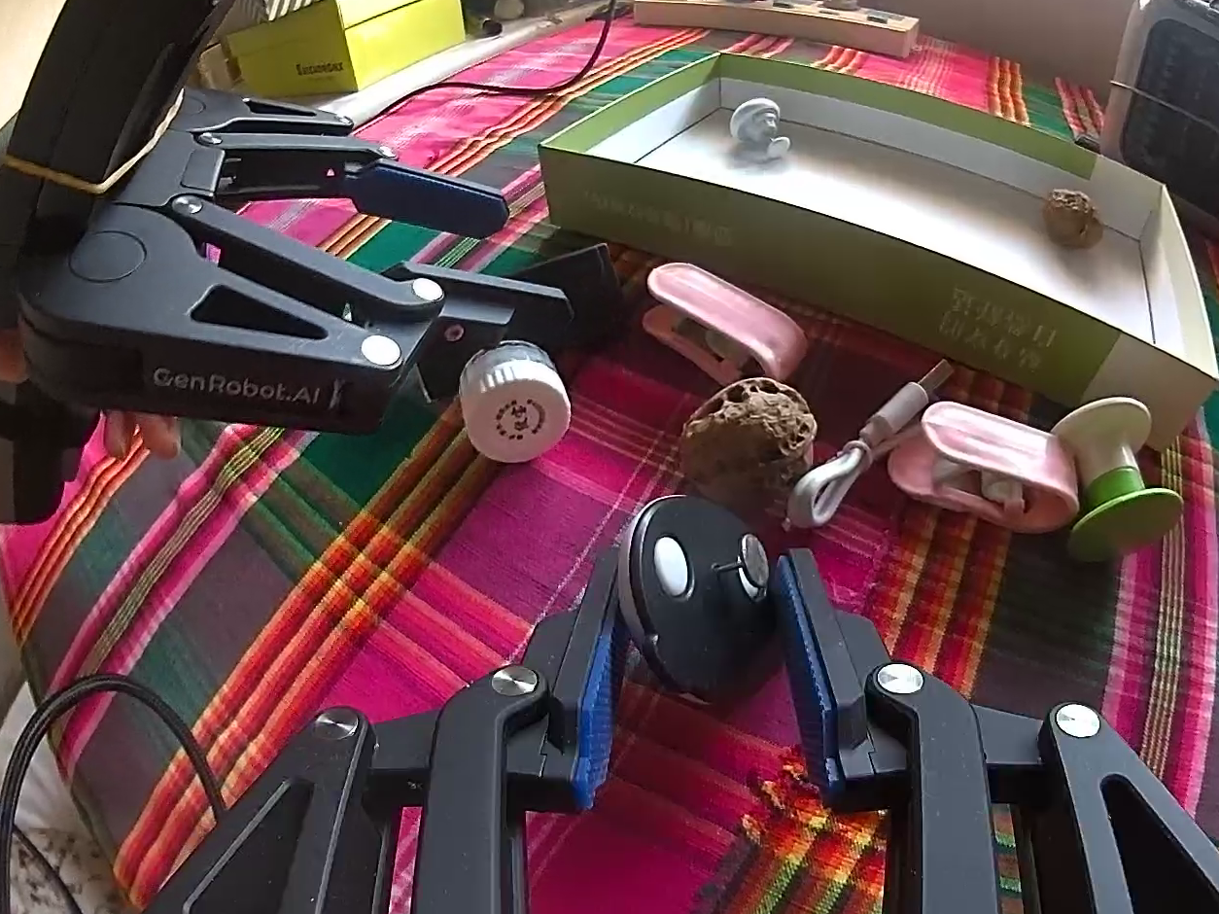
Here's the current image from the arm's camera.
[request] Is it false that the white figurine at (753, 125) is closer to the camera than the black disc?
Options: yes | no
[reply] yes
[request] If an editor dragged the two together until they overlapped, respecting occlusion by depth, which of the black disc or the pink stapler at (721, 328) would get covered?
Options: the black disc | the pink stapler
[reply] the pink stapler
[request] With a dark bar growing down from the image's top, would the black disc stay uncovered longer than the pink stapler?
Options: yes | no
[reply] yes
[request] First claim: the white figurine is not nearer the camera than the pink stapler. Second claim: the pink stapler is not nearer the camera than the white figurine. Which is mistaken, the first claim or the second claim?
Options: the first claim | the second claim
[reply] the second claim
